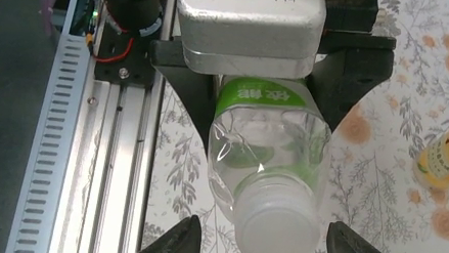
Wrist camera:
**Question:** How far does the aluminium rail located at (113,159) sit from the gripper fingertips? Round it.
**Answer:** 37 centimetres

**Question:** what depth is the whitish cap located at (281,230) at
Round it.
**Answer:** 15 centimetres

